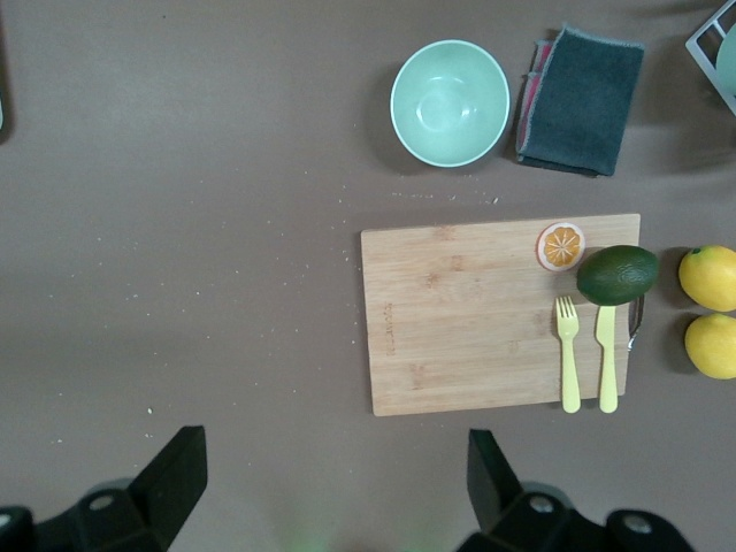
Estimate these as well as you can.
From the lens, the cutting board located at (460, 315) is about 0.534 m away.
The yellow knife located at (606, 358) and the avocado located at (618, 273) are 0.138 m apart.
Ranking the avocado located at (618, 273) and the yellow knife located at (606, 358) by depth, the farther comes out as the yellow knife.
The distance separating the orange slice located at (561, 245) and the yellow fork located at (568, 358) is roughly 0.144 m.
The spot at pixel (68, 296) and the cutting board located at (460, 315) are 0.468 m apart.
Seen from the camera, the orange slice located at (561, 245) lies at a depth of 0.514 m.
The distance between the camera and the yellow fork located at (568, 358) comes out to 0.550 m.
